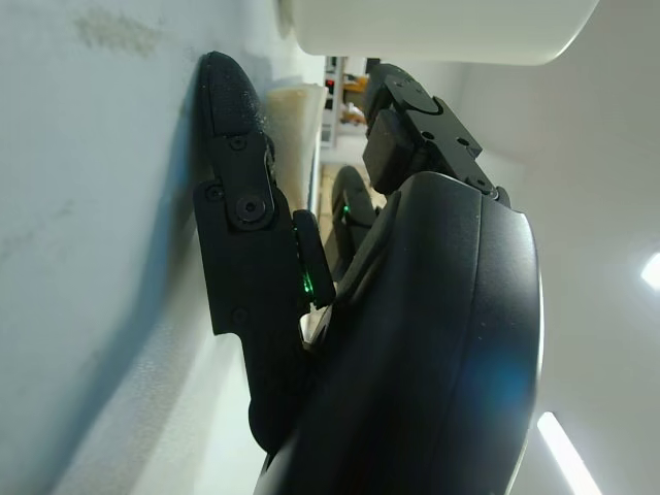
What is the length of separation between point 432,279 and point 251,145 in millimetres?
55

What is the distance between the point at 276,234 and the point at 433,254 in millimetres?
37

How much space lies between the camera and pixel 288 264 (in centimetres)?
7.6

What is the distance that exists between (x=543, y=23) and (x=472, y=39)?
3.5 cm

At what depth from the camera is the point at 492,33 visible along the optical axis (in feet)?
0.550

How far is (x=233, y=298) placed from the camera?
0.074m

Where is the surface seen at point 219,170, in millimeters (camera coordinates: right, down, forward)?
(-26, -18, 78)

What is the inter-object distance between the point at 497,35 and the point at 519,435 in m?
0.196

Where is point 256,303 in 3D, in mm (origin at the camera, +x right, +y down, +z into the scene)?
(-15, 14, 74)

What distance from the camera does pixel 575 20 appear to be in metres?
0.156

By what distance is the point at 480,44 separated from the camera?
0.175 m

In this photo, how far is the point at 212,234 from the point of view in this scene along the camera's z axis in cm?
7.5

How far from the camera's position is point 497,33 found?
0.167 metres

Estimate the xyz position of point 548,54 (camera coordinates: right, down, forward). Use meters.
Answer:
(0.128, -0.107, 0.173)

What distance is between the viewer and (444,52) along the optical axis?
0.183 meters

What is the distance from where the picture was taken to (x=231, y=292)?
0.242 feet
